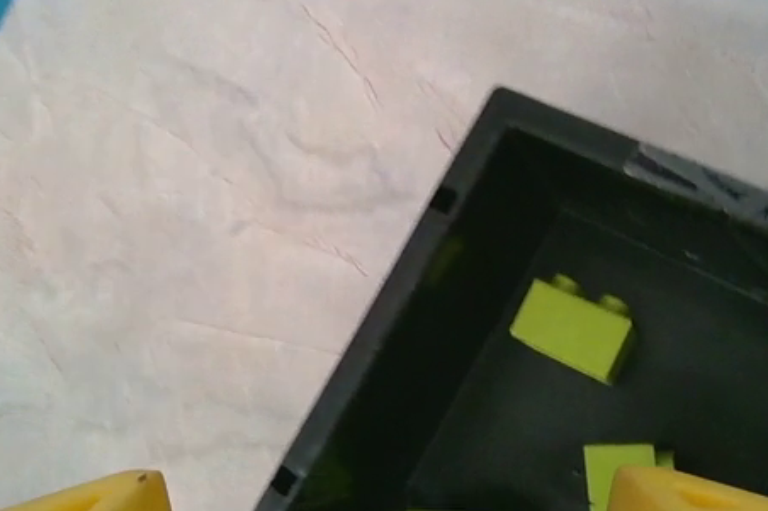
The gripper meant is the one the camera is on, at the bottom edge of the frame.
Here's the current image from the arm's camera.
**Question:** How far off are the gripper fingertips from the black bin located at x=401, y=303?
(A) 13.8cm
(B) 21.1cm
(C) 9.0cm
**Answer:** C

